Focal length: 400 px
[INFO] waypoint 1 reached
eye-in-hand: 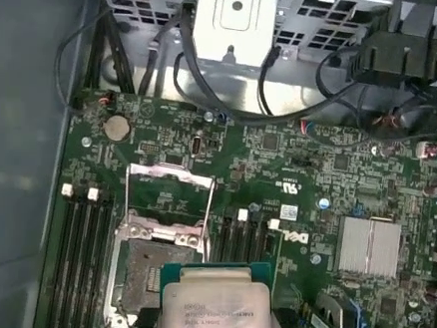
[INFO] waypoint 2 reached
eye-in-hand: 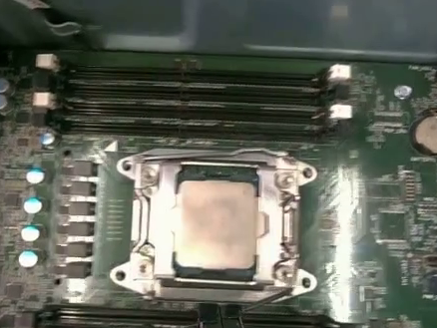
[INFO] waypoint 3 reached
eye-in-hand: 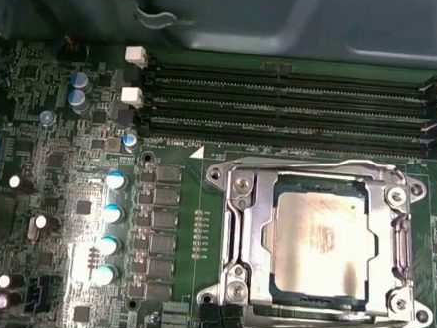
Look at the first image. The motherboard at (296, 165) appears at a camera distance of 31.9 cm.
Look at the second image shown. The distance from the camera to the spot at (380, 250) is 20.7 cm.
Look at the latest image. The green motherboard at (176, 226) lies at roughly 17.7 cm from the camera.
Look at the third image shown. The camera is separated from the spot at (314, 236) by 17.3 cm.
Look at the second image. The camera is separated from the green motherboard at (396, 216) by 21.1 cm.
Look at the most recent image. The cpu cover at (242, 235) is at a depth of 17.4 cm.
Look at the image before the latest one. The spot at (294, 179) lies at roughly 20.4 cm from the camera.
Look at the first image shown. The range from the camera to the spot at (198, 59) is 24.2 cm.
